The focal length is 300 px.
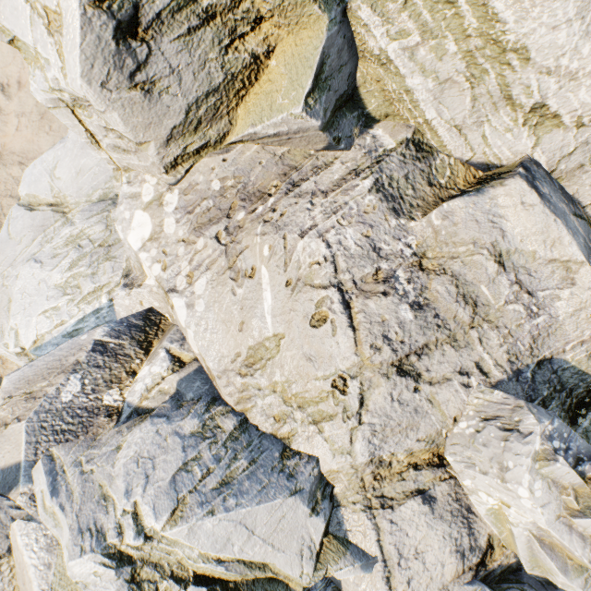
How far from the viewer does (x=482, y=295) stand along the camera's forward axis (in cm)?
694

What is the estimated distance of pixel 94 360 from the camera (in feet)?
24.9

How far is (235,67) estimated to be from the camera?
661 centimetres

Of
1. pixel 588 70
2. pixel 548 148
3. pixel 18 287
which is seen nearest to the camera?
pixel 588 70

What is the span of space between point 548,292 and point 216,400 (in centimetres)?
822

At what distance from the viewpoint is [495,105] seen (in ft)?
20.9

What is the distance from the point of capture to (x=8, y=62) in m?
25.3

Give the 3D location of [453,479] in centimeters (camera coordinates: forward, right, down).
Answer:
(656, 351, 409)

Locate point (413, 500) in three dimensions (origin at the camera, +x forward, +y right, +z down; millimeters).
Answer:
(6406, 2552, 4434)

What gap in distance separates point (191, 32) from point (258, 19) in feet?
4.88

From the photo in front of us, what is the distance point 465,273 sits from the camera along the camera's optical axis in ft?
22.6

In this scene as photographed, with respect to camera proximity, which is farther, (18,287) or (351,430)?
(18,287)

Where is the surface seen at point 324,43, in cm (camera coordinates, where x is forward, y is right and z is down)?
(589, 58, -502)

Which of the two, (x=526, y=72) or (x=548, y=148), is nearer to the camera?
(x=526, y=72)

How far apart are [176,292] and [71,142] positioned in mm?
10661

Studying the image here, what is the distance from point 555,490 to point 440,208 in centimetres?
588

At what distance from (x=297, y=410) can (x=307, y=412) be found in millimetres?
215

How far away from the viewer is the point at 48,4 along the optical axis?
5148mm

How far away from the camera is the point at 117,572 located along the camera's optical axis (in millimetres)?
5316

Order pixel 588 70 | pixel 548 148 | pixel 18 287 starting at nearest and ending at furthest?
pixel 588 70 → pixel 548 148 → pixel 18 287

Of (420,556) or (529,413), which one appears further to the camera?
(420,556)

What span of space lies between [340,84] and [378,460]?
848cm

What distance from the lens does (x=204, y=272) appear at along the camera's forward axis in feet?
24.4
